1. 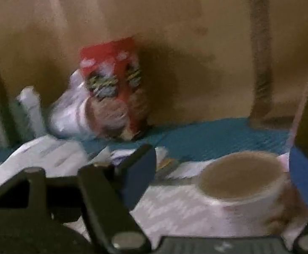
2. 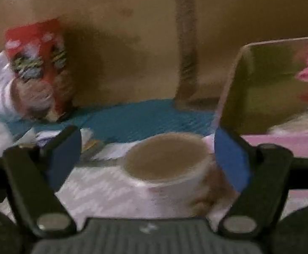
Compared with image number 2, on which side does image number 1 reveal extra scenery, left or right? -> Left
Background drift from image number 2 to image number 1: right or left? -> Right
